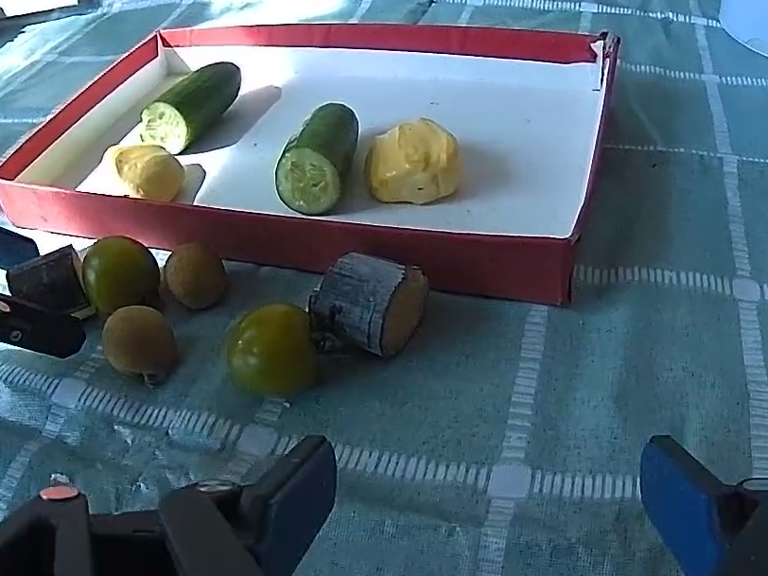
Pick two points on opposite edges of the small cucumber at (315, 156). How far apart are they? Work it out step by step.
Physical size ≈ 3.2 cm
Edges: (285, 147), (350, 167)
Apparent size = √((350 − 285)² + (167 − 147)²) = 68 px
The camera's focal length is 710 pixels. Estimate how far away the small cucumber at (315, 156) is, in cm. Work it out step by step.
Distance from the camera = focal length × physical size ÷ apparent size = 710 × 3.2 ÷ 68 = 33.4 cm
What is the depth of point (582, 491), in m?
0.223
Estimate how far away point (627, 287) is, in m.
0.294
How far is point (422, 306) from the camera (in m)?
0.271
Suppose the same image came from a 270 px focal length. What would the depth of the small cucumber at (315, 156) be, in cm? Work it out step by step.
Distance from the camera = focal length × physical size ÷ apparent size = 270 × 3.2 ÷ 68 = 12.7 cm
